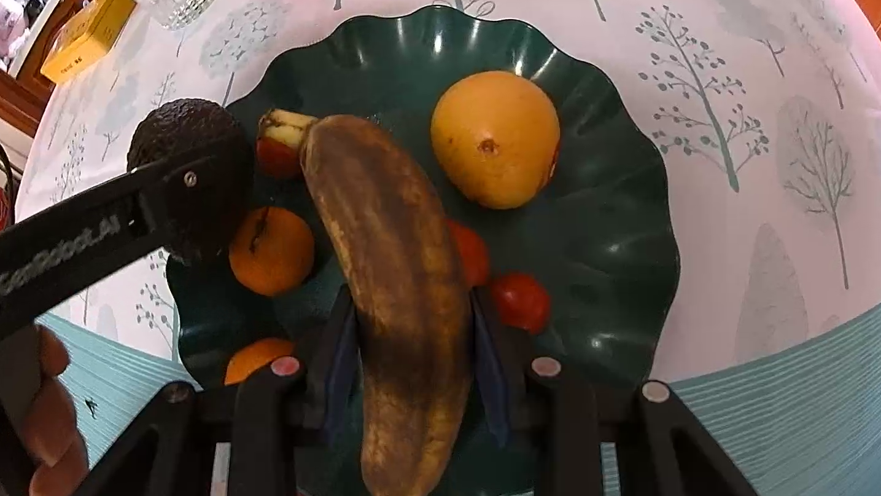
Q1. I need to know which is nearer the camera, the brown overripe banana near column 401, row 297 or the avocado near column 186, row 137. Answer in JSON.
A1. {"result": "brown overripe banana"}

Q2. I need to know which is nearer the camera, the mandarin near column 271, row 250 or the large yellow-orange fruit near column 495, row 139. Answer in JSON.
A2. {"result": "large yellow-orange fruit"}

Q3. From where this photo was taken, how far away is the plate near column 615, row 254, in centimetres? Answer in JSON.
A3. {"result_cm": 13.6}

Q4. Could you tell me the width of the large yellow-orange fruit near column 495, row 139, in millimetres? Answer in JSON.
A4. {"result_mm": 53}

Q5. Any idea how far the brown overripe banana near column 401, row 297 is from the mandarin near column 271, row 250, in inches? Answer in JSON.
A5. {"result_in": 3.0}

